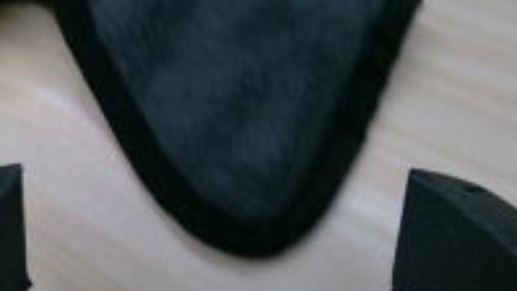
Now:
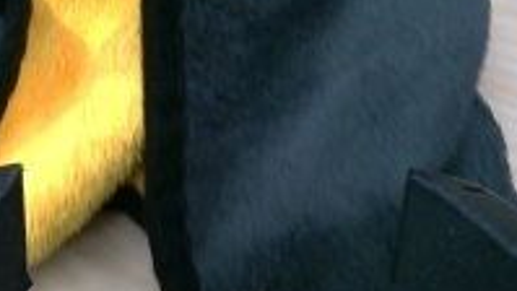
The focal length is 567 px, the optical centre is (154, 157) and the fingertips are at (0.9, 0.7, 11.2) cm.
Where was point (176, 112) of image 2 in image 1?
out of view
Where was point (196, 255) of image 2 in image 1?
[92, 4]
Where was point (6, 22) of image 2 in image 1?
out of view
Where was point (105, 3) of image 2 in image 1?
out of view
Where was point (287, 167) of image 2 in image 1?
out of view
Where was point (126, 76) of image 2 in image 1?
out of view
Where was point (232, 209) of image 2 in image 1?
out of view
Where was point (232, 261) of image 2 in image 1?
[125, 2]
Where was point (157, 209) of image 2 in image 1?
out of view
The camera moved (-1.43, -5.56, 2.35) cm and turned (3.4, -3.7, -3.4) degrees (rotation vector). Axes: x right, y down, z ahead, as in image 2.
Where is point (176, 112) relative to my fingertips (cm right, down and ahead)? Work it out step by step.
Match in image 1: out of view, so can't triangulate
Depth ≈ 14.1 cm
Right of the camera = (x - centre x) * depth / focal length = (176 - 154) * 14.1 / 567 = 0.5 cm
Down from the camera = (y - centre y) * depth / focal length = (112 - 157) * 14.1 / 567 = -1.1 cm
From the fingertips = (right, down, depth) - fingertips = (0.5, -1.1, 14.1) - (0.9, 0.7, 11.2) = (-0.4, -1.8, 2.9) cm
Would the fingertips close on that exact spot? no
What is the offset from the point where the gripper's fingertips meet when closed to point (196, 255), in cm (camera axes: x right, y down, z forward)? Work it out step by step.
Match in image 1: (92, 4)
Lens distortion: small
Without the rotation = (92, 4) rotated by (-3.4, 3.7, 3.4) degrees = (137, 38)
Disparity in y = 38 - 255 = -217 px
Pixels from centre = 38 - 157 = -119 px
Depth = (focal length * move down - pixels from centre * move ahead) / disparity = (567 * (-5.56) - (-119) * 2.35) / (-217) = (-3152.52 - (-279.65)) / (-217) = -2872.87 / (-217) = 13.2 cm
Right of the camera = (x - centre x) * depth / focal length = (196 - 154) * 13.2 / 567 = 1.0 cm
Down from the camera = (y - centre y) * depth / focal length = (255 - 157) * 13.2 / 567 = 2.3 cm
From the fingertips = (right, down, depth) - fingertips = (1.0, 2.3, 13.2) - (0.9, 0.7, 11.2) = (0.1, 1.6, 2.0) cm
Would the fingertips close on that exact spot? no
